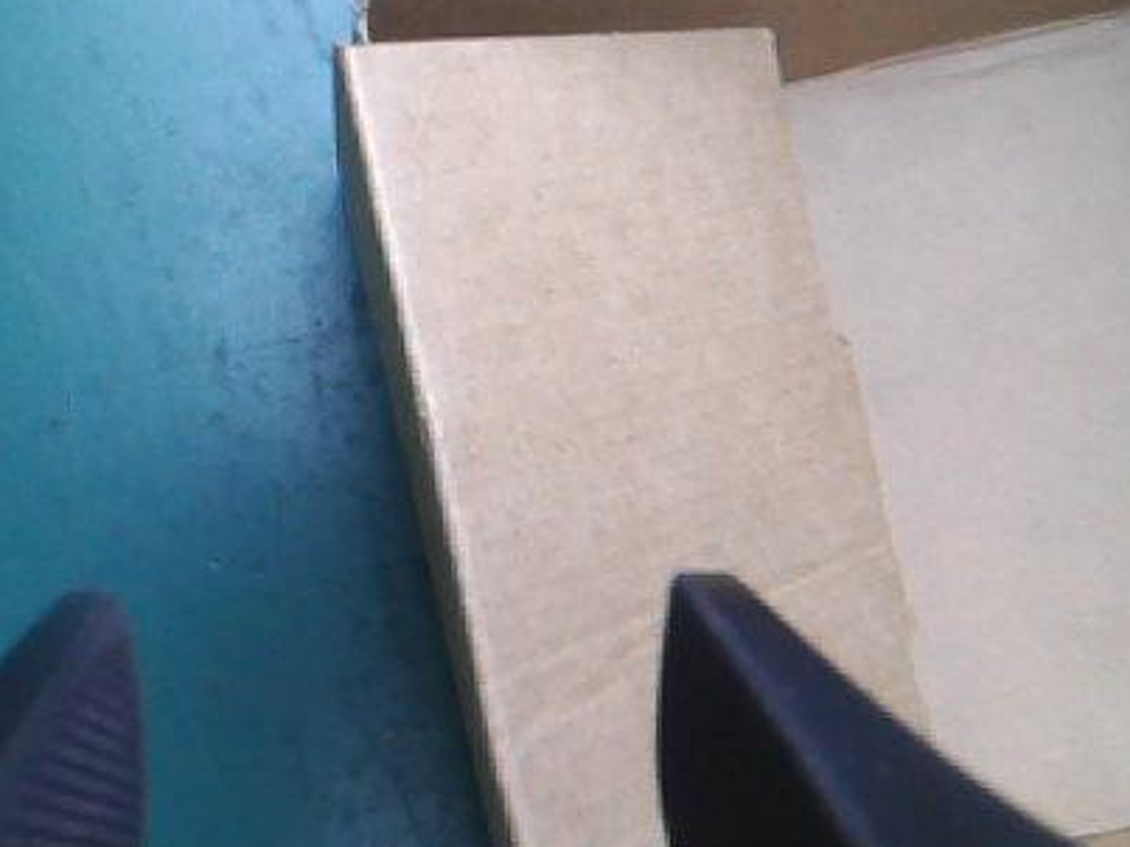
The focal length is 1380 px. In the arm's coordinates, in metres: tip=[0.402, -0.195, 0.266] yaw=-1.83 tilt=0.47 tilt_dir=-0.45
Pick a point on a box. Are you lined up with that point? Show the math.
Box: at (994, 354)
Spot straight below the gripper: (315, 551)
Gap right in the picture ≈ 0.153 m
Gap up in the picture ≈ 0.040 m
Picture right, in the arm's axes = (cos(yaw), sin(yaw)) = (cos(-1.83), sin(-1.83)) = (-0.256, -0.967)
Picture up, in the arm's axes = (-sin(yaw), cos(yaw)) = (0.967, -0.256)
Move = gap right × picture right + gap up × picture up = 0.153 × (-0.256, -0.967) + 0.040 × (0.967, -0.256) = (0.000, -0.158) m
Target = tip + move = (0.402, -0.195) + (0.000, -0.158) = (0.402, -0.353) m
Length of the move = √(0.000² + (-0.158)²) = 0.158 m
Lined up (within 0.02 m)? 0.158 ≥ 0.02, so no
